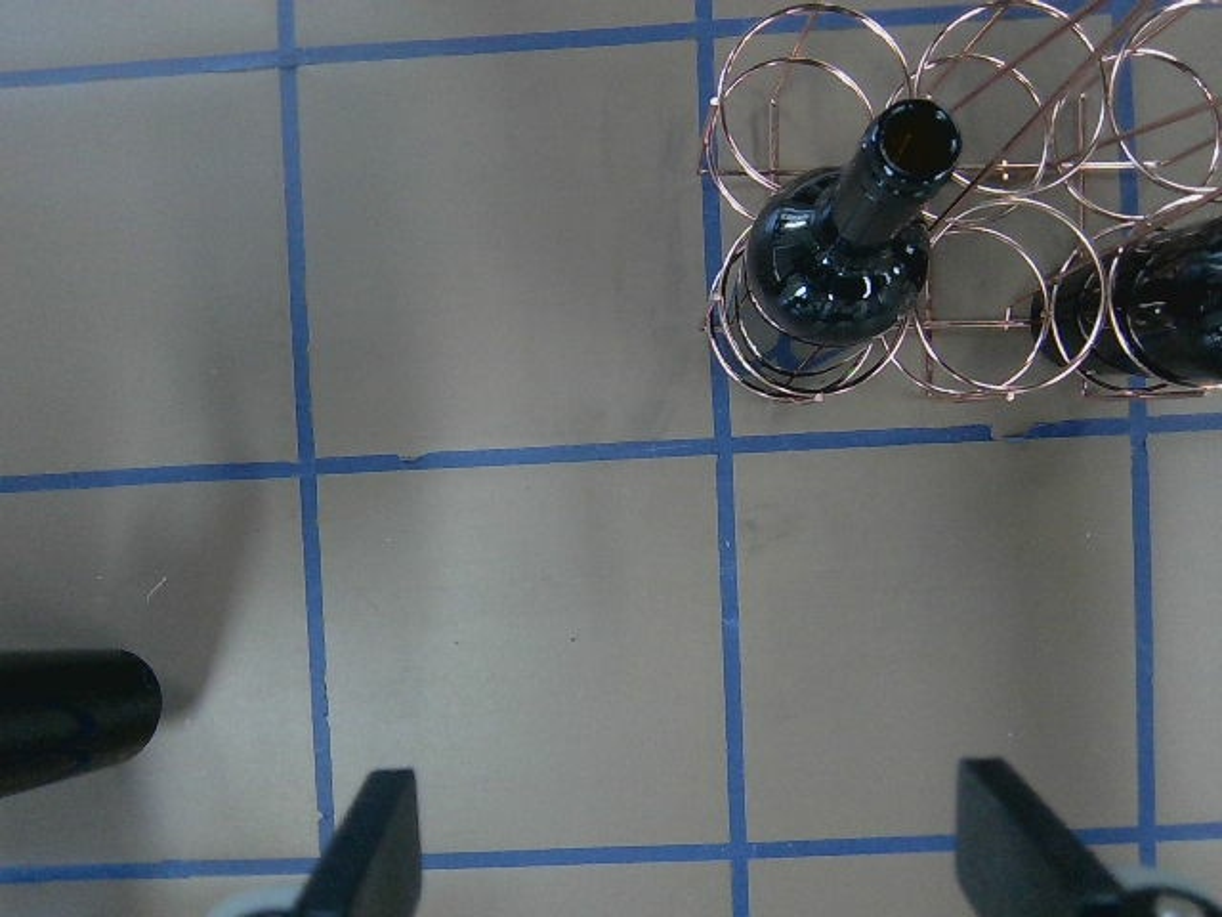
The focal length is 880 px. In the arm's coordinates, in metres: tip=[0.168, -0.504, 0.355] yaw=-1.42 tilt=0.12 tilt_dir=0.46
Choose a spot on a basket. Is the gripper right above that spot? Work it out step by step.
Basket: at (995, 285)
Going straight down, the gripper lands at: (662, 572)
Offset right in the picture: about 0.193 m
Offset up in the picture: about 0.162 m
Picture right, in the arm's axes = (cos(yaw), sin(yaw)) = (cos(-1.42), sin(-1.42)) = (0.150, -0.989)
Picture up, in the arm's axes = (-sin(yaw), cos(yaw)) = (0.989, 0.150)
Move = offset right * picture right + offset up * picture up = 0.193 * (0.150, -0.989) + 0.162 * (0.989, 0.150) = (0.189, -0.167) m
Target = tip + move = (0.168, -0.504) + (0.189, -0.167) = (0.357, -0.671) m
Distance to move = sqrt(0.189^2 + (-0.167)^2) = 0.252 m
Lined up (within 0.02 m)? 0.252 >= 0.02, so no
